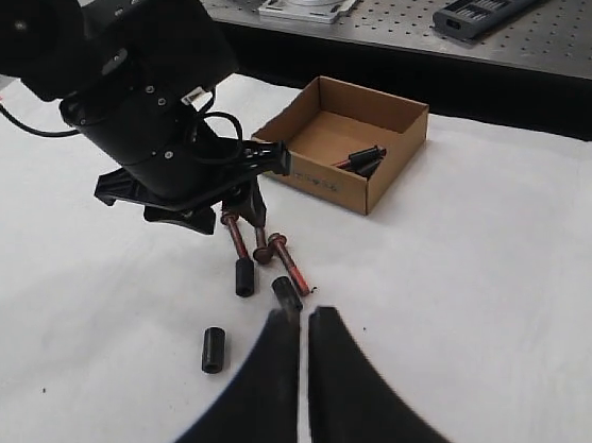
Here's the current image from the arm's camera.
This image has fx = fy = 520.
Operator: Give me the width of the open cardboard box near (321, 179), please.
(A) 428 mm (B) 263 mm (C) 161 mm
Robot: C
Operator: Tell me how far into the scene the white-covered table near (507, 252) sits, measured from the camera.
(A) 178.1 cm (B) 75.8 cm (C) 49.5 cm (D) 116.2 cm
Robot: C
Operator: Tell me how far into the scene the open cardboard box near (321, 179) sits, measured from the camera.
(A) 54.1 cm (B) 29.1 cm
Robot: A
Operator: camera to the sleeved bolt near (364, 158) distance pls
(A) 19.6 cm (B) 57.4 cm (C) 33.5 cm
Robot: B
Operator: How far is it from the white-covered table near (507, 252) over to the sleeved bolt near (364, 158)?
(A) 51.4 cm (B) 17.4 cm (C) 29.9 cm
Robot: B
